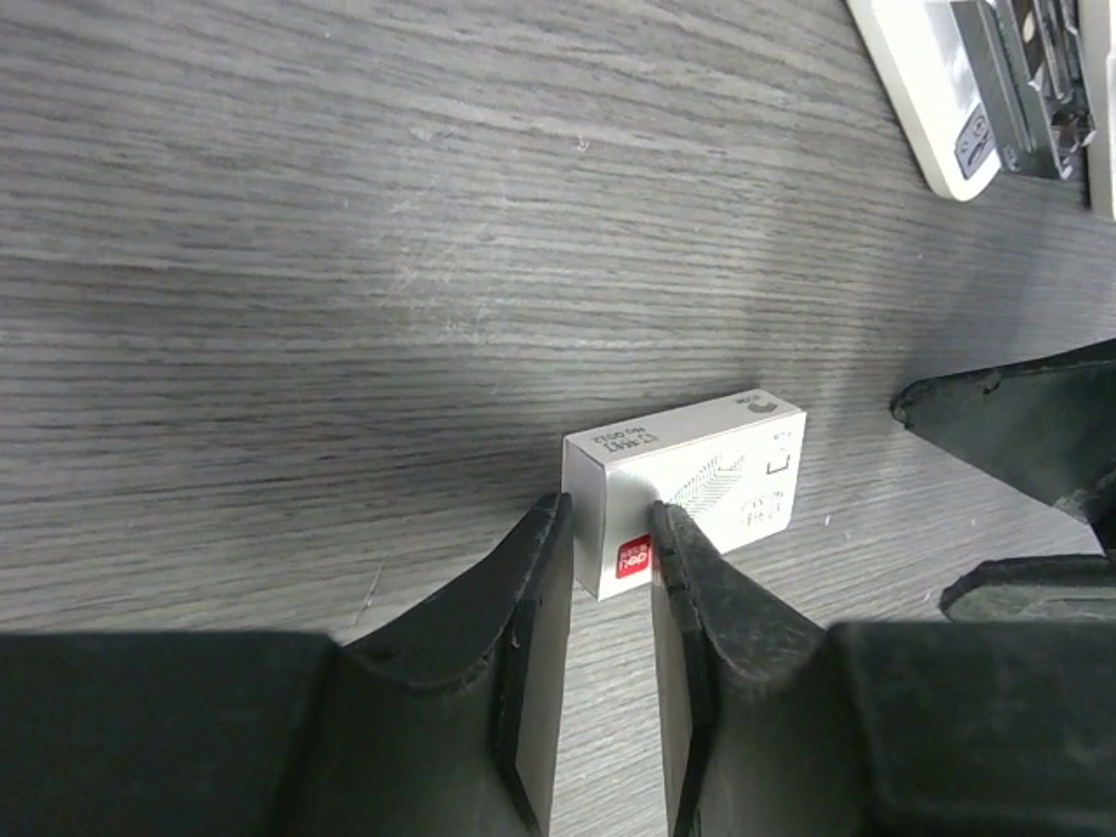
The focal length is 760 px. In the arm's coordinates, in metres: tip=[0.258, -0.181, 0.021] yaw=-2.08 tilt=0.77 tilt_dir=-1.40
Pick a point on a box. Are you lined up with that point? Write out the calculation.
Box: at (705, 457)
Going straight down, the gripper lands at: (604, 513)
Gap right in the image ~ 0.021 m
Gap up in the image ~ 0.008 m
Image right, in the arm's axes = (cos(yaw), sin(yaw)) = (cos(-2.08), sin(-2.08)) = (-0.487, -0.873)
Image up, in the arm's axes = (-sin(yaw), cos(yaw)) = (0.873, -0.487)
Move = gap right * image right + gap up * image up = 0.021 * (-0.487, -0.873) + 0.008 * (0.873, -0.487) = (-0.003, -0.022) m
Target = tip + move = (0.258, -0.181) + (-0.003, -0.022) = (0.255, -0.203) m
Distance to move = sqrt((-0.003)**2 + (-0.022)**2) = 0.022 m
Lined up (within 0.02 m)? 0.022 >= 0.02, so no
